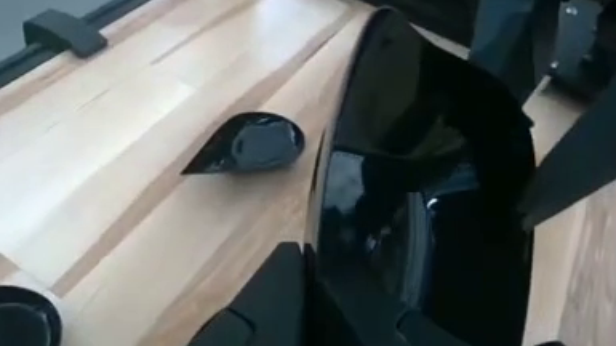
Looking at this photo, would you say the point at [261, 194] is nearer to the camera than the point at [578, 79]? yep
What's the as-the-crow-flies distance from the point at [572, 247] to the point at [149, 276]? Use a full sentence. distance from the point at [572, 247] to the point at [149, 276] is roughly 25.8 centimeters
In terms of distance to the camera, which is greater: the point at [149, 276] or the point at [589, 60]? Use a full sentence. Comparing the point at [149, 276] with the point at [589, 60], the object at greater depth is the point at [589, 60].
